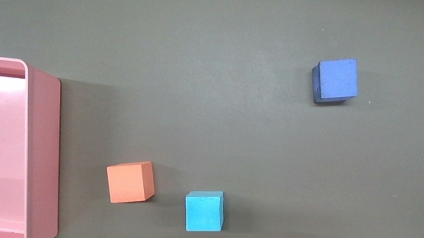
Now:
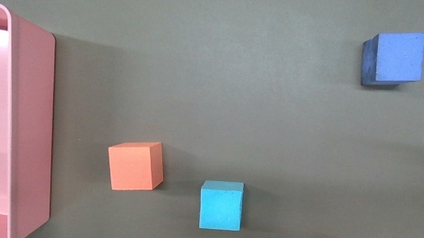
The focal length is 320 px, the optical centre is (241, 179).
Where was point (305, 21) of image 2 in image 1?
[263, 55]
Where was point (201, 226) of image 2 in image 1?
[187, 228]
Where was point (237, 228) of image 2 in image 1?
[218, 229]
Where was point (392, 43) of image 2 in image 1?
[331, 68]
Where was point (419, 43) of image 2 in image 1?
[352, 67]
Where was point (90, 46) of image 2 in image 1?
[89, 86]
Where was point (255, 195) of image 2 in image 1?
[234, 201]
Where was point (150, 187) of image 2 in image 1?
[143, 198]
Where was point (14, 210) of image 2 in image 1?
[29, 226]
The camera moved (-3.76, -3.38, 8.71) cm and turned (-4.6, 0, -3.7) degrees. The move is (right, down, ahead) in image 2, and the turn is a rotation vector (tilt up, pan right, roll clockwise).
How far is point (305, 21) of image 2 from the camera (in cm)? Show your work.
Match in image 1: (263, 55)
Lens distortion: small
With the camera's turn undone = (263, 55) rotated by (4.6, 0, 3.7) degrees = (273, 26)
Shift in x = 273 − 305 = -32 px
Pixels from centre = 273 − 241 = 32 px
Depth = (focal length × move right − pixels from centre × move ahead) ÷ shift = (320 × (-3.76) − 32 × 8.71) ÷ (-32) = (-1203.2 − 278.72) ÷ (-32) = -1481.92 ÷ (-32) = 46.3 cm
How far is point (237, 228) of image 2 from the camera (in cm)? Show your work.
Match in image 1: (218, 229)
Lens distortion: small
With the camera's turn undone = (218, 229) rotated by (4.6, 0, 3.7) degrees = (216, 201)
Shift in y = 201 − 228 = -27 px
Pixels from centre = 201 − 179 = 22 px
Depth = (focal length × move down − pixels from centre × move ahead) ÷ shift = (320 × (-3.38) − 22 × 8.71) ÷ (-27) = (-1081.6 − 191.62) ÷ (-27) = -1273.22 ÷ (-27) = 47.2 cm
